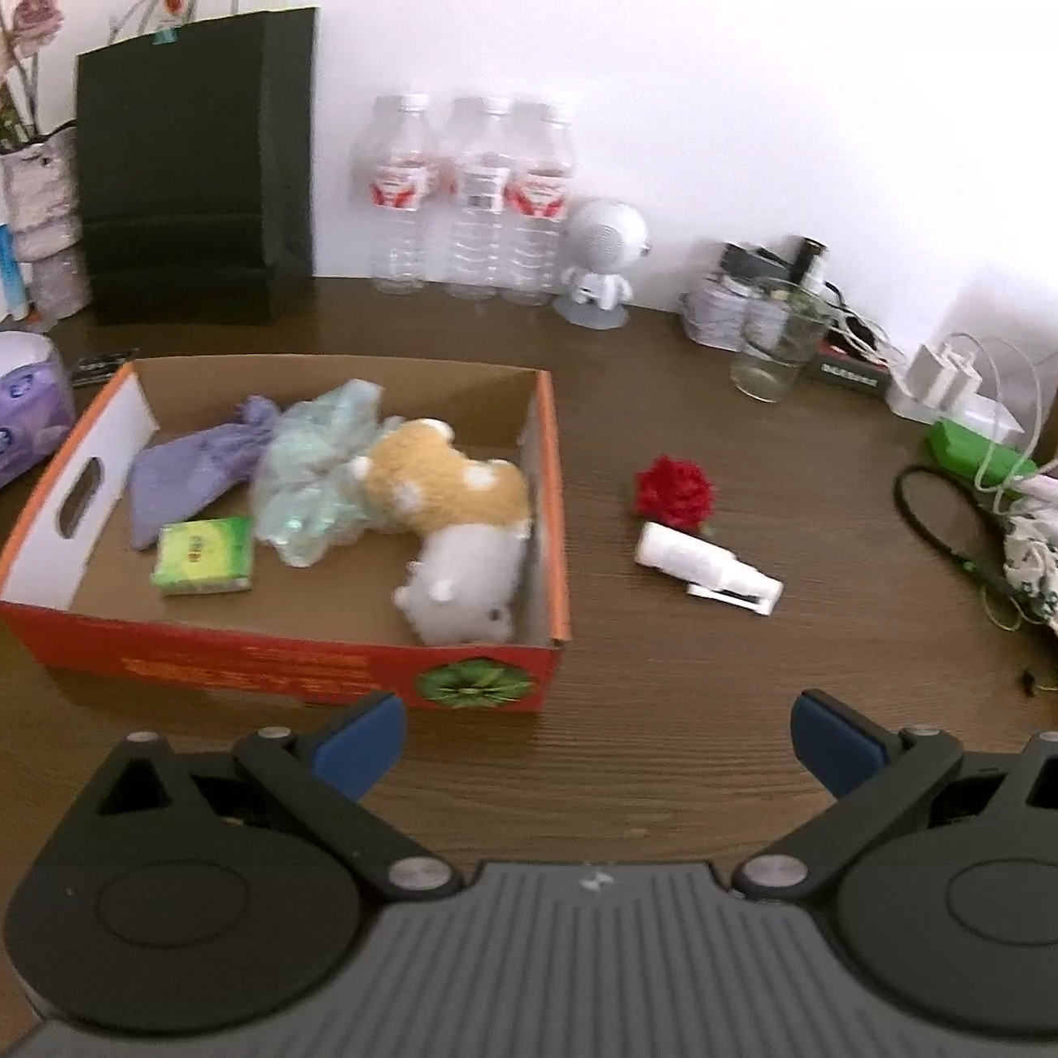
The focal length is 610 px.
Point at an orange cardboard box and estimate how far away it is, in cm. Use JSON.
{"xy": [82, 556], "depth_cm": 29.8}
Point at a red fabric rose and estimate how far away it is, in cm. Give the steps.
Location: (675, 494)
Opposite edges: (635, 483), (712, 503)
Size in pixels = √((712 - 635)² + (503 - 483)²) = 80 px
Real size ≈ 5.6 cm
Distance from the camera = focal length · real size / size in pixels = 610 · 5.6 / 80 = 42.7 cm
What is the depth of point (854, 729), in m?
0.10
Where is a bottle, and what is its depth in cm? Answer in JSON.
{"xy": [539, 189], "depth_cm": 51.9}
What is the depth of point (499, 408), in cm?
43.1
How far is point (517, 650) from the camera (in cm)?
26.5
